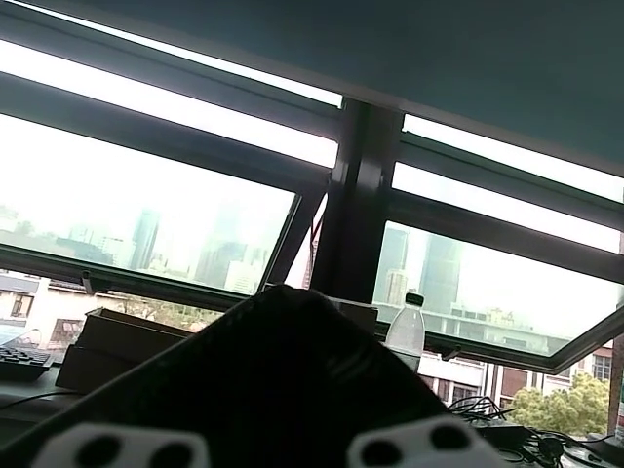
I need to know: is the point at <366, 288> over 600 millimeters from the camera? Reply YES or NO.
YES
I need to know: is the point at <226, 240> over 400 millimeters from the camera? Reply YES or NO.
YES
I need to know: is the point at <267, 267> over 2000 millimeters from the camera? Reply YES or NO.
NO
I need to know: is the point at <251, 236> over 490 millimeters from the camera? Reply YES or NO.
YES
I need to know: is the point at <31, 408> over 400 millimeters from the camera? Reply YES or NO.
YES
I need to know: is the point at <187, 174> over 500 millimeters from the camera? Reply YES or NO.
YES
